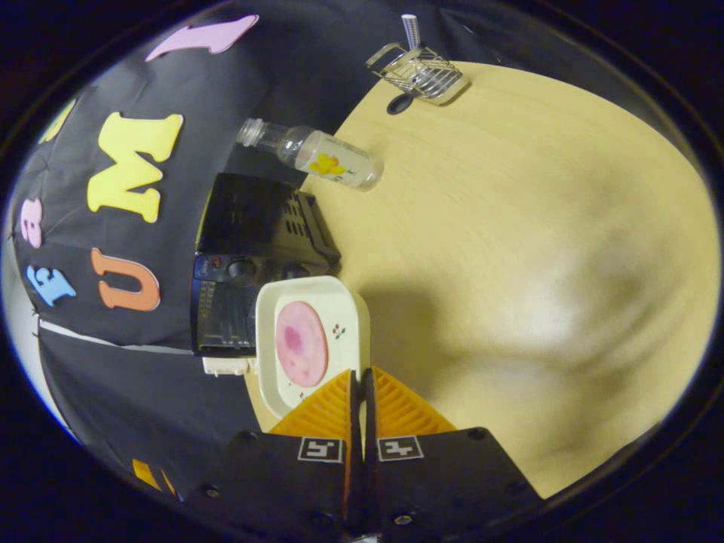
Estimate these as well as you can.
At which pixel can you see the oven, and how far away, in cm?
(250, 256), 24.8 cm
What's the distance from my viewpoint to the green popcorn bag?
no green popcorn bag in view
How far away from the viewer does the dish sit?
18.8 cm
